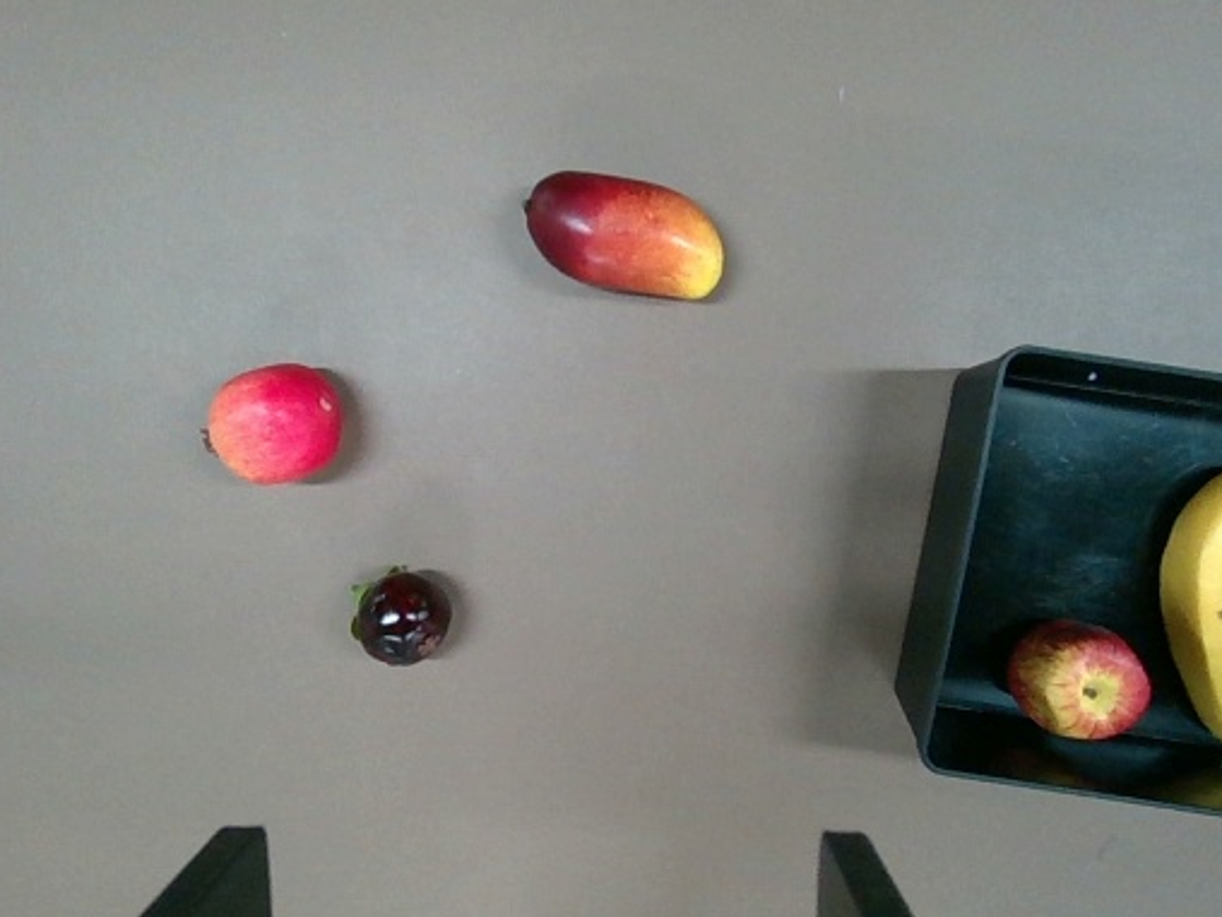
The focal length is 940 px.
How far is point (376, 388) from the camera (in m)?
0.61
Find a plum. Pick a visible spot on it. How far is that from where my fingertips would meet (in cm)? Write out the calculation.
Where the fingertips would meet: pixel (543, 880), depth ≈ 16.4 cm
Plum: pixel (405, 617), depth ≈ 58.7 cm
Forward = object depth − fingertip depth = 58.7 − 16.4 = 42.3 cm
Right of the fingertips ≈ -11.3 cm
Down from the fingertips ≈ -0.6 cm
Distance = √(forward² + right² + down²) = √(42.3² + (-11.3)² + (-0.6)²) = 43.8 cm
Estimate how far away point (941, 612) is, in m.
0.54
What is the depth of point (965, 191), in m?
0.57
